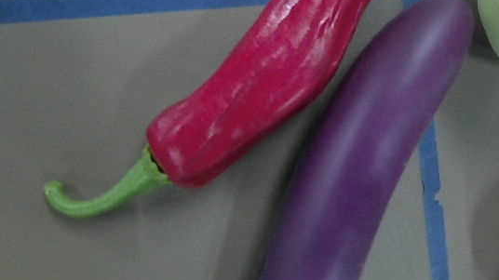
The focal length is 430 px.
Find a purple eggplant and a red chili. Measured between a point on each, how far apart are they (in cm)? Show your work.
Purple eggplant: at (382, 109), depth ≈ 16.7 cm
Red chili: at (286, 58), depth ≈ 16.1 cm
Difference across the image ≈ 4.2 cm
Depth difference = 16.7 - 16.1 = 0.6 cm
Distance = √(difference across the image² + depth difference²) = √(4.2² + 0.6²) = 4.2 cm
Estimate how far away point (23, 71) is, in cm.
17.4
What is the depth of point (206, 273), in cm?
18.7
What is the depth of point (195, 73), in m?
0.187
